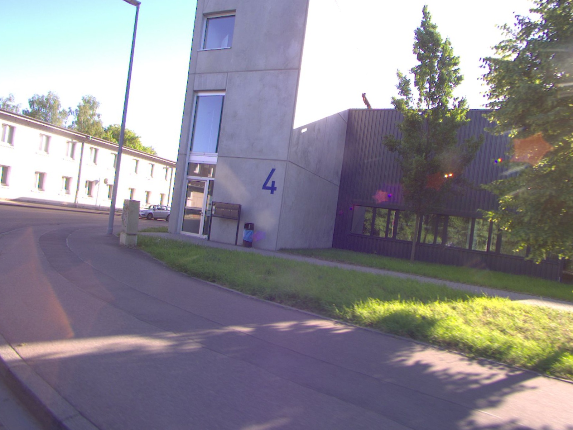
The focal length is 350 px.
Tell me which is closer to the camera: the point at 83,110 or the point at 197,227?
the point at 197,227

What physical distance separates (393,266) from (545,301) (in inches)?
175

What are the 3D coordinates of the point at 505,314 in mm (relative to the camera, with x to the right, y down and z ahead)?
(4215, 1834, 6520)

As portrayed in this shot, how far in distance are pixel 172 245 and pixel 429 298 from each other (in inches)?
336

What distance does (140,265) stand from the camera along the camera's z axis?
8.44 metres

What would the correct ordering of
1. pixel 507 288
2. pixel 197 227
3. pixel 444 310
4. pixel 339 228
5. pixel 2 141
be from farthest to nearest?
pixel 2 141, pixel 339 228, pixel 197 227, pixel 507 288, pixel 444 310

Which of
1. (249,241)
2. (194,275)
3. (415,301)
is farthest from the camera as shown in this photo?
(249,241)

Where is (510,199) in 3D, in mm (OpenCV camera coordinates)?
(4537, -300, 6907)

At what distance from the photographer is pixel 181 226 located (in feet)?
53.3

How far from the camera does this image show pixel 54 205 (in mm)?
32094

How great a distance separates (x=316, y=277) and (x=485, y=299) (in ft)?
12.5

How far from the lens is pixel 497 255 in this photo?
16557 millimetres

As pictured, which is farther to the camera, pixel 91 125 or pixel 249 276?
pixel 91 125

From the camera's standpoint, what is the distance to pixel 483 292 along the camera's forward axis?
9519mm

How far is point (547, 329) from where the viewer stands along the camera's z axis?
572 cm

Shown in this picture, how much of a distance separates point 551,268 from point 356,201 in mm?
9748

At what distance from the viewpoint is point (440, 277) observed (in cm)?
1109

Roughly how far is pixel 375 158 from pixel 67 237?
48.2 ft

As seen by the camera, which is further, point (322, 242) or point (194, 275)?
point (322, 242)

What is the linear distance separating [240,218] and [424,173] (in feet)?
24.8

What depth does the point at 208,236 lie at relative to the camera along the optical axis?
1524 centimetres

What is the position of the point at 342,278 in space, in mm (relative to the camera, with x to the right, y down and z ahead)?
(1353, 1478, 8377)

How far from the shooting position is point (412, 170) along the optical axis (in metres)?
14.5
